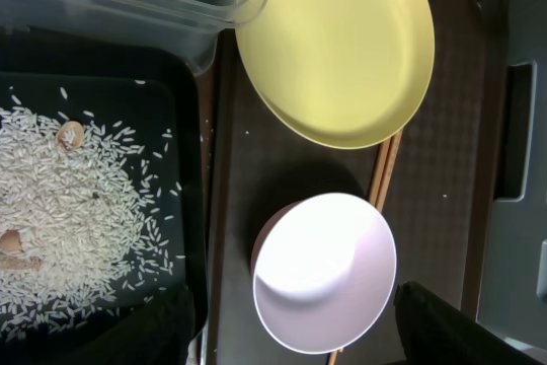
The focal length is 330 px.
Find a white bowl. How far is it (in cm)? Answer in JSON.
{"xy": [324, 262], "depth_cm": 28.5}
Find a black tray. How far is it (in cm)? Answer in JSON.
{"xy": [24, 62], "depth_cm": 18.8}
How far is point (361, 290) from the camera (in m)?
0.274
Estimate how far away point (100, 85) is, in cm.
21.3
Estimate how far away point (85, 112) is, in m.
0.211
